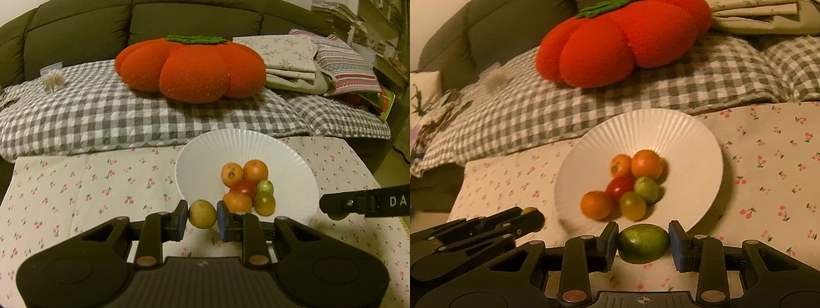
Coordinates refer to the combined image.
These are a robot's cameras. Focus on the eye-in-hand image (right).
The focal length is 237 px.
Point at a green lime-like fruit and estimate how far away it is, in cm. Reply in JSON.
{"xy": [644, 243], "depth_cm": 11.6}
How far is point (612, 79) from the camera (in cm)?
35.8
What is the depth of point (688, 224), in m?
0.223
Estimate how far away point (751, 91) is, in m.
0.321
